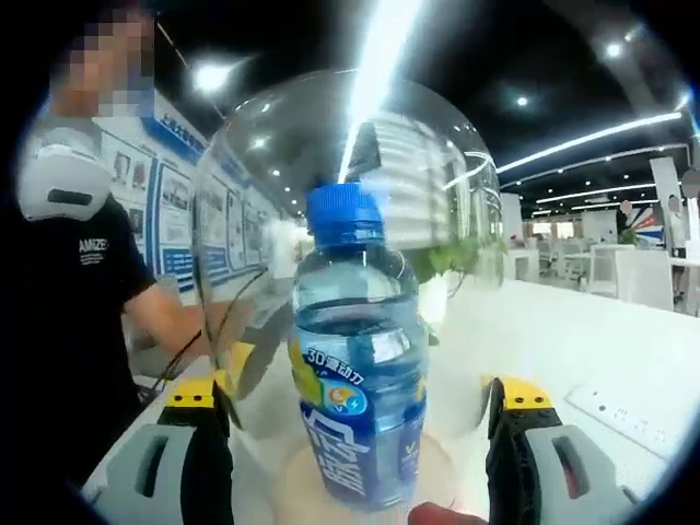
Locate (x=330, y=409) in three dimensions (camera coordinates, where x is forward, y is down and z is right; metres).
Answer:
(0.082, 0.058, -0.012)

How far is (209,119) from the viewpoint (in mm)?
1954

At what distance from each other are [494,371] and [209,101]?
3.200 meters

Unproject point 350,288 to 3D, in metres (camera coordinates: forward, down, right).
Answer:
(0.087, 0.007, -0.004)

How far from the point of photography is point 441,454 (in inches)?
5.76

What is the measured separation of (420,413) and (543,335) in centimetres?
44.6

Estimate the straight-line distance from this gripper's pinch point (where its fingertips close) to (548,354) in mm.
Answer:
363

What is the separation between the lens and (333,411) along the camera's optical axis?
0.269ft

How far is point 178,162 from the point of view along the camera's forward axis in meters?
1.608

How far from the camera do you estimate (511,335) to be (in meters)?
0.401

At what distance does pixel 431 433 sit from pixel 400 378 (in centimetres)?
16.0

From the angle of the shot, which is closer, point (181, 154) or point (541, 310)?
point (541, 310)

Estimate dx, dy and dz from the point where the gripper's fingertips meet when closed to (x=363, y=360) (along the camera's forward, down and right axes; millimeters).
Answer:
(-47, -22, -10)

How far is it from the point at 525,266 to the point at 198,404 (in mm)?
4493

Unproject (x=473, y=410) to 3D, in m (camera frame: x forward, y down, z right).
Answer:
(0.214, 0.168, 0.134)

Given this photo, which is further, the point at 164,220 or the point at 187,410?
the point at 164,220

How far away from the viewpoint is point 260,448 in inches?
6.71

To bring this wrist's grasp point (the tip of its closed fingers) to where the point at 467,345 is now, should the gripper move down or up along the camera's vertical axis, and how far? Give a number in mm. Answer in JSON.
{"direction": "down", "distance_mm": 92}

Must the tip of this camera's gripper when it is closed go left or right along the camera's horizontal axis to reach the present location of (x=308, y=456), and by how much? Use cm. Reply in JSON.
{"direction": "left", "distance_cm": 5.8}

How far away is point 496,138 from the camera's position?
2.700 meters

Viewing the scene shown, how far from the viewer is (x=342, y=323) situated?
8.5cm

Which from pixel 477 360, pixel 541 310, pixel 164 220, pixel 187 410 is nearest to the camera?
pixel 187 410

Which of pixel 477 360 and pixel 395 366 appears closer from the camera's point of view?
pixel 395 366

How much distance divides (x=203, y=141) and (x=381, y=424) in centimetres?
323.0

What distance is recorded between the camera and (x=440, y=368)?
33.0 centimetres

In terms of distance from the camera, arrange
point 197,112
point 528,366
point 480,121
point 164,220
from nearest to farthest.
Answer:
point 528,366
point 164,220
point 197,112
point 480,121

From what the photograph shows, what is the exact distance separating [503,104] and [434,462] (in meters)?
3.363
